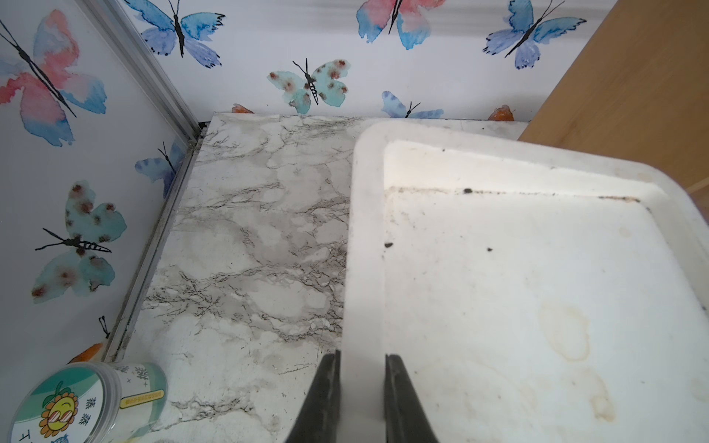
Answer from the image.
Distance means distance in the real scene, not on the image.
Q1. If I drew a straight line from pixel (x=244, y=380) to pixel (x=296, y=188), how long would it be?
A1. 27.6 centimetres

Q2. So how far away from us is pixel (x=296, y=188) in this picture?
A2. 43.8 centimetres

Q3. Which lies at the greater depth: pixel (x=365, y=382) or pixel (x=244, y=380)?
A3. Pixel (x=244, y=380)

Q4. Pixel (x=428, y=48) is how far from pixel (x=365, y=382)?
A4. 47.7 centimetres

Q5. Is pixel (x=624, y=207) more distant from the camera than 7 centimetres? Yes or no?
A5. Yes

